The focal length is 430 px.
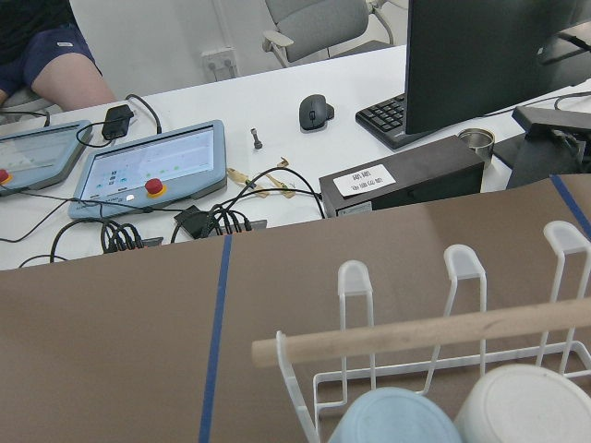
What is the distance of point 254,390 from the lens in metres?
0.390

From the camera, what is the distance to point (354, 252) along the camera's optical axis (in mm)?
486

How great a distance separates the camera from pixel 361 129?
0.846 m

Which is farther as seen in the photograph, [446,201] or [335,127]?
[335,127]

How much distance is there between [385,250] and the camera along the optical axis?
480 mm

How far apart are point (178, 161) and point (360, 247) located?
18.68 inches

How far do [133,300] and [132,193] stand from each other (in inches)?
13.11

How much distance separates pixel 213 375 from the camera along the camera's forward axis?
409 mm

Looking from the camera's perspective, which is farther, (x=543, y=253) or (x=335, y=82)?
(x=335, y=82)

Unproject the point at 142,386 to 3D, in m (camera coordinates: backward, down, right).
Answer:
(-0.414, 0.162, -0.150)

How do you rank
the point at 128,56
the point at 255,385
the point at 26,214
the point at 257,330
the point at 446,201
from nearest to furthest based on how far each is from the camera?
the point at 255,385, the point at 257,330, the point at 446,201, the point at 26,214, the point at 128,56

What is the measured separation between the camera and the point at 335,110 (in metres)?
0.914

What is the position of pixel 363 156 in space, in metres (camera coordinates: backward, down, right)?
(-0.784, -0.117, 0.123)

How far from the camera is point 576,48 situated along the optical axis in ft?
1.795

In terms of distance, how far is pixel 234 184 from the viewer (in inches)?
31.00

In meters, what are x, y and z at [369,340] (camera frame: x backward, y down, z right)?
(-0.215, 0.060, 0.037)

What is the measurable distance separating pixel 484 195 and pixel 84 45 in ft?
4.639

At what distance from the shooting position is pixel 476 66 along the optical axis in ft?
1.708

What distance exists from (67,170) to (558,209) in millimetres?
903

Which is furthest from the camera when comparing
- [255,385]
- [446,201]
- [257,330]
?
[446,201]

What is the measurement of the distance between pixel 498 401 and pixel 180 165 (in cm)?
72.2

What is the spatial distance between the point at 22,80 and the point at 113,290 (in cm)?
122.7

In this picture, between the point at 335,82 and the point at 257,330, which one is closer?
the point at 257,330
